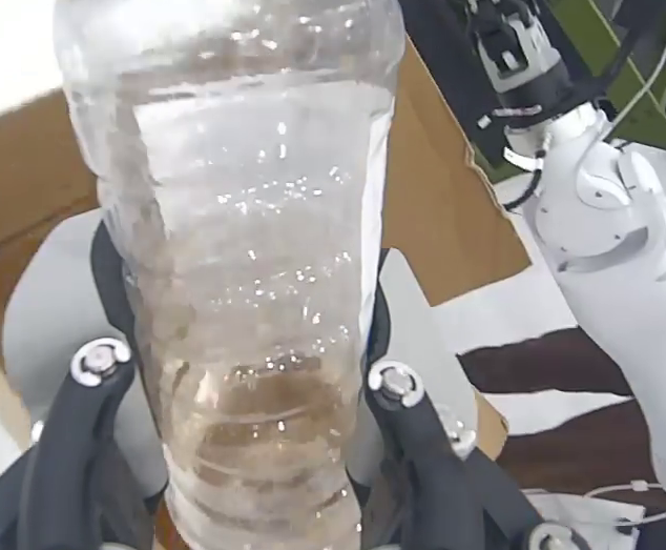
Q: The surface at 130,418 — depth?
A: approximately 8.7 cm
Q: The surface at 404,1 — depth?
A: approximately 115.3 cm
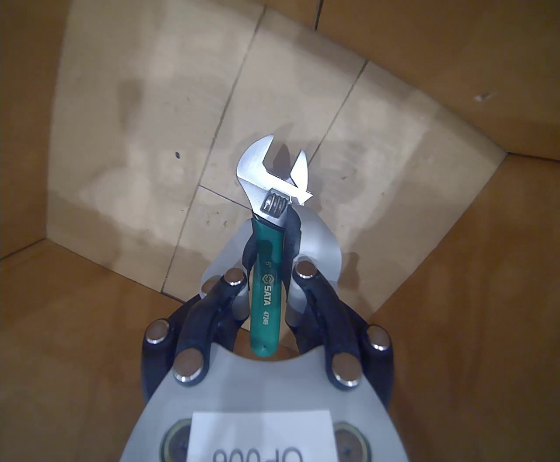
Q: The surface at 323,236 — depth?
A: approximately 10.5 cm
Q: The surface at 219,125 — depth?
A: approximately 12.5 cm
